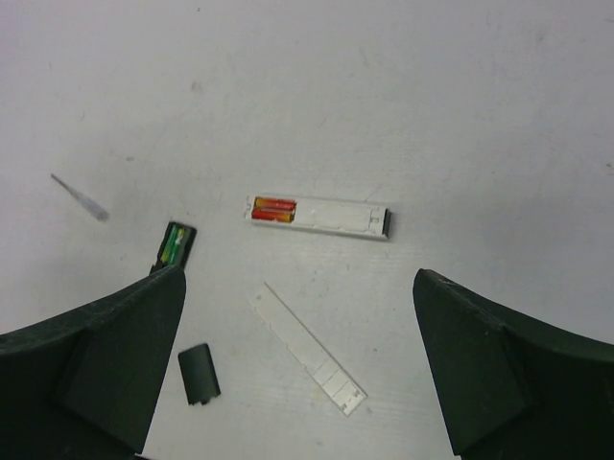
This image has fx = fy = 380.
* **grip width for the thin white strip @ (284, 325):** 3cm
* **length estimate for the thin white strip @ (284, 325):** 14cm
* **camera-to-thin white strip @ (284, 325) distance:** 38cm
